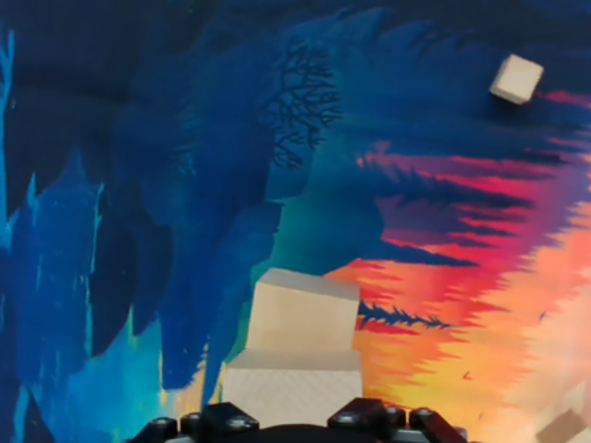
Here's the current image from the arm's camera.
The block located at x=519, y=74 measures 0.9 inches across.
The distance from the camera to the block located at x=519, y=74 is 14.0 inches.
